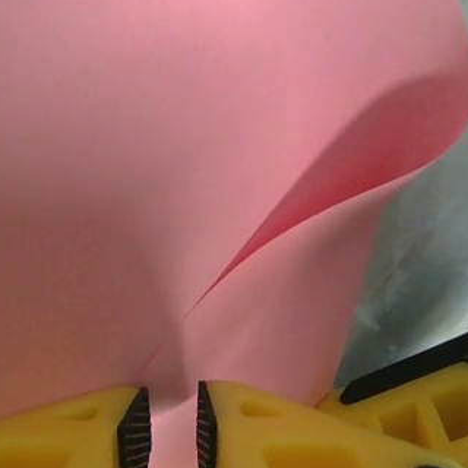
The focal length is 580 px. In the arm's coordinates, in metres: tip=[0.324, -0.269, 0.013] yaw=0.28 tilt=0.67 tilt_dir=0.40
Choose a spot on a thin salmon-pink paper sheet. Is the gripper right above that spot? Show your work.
Thin salmon-pink paper sheet: at (68, 117)
Spot straight below the gripper: (156, 398)
Offset right in the picture ≈ -0.014 m
Offset up in the picture ≈ 0.050 m
Picture right, in the arm's axes = (cos(yaw), sin(yaw)) = (cos(0.28), sin(0.28)) = (0.961, 0.276)
Picture up, in the arm's axes = (-sin(yaw), cos(yaw)) = (-0.276, 0.961)
Move = offset right · picture right + offset up · picture up = -0.014 · (0.961, 0.276) + 0.050 · (-0.276, 0.961) = (-0.027, 0.044) m
Target = tip + move = (0.324, -0.269) + (-0.027, 0.044) = (0.297, -0.225) m
Length of the move = √((-0.027)² + 0.044²) = 0.052 m
Lined up (within 0.02 m)? 0.052 ≥ 0.02, so no
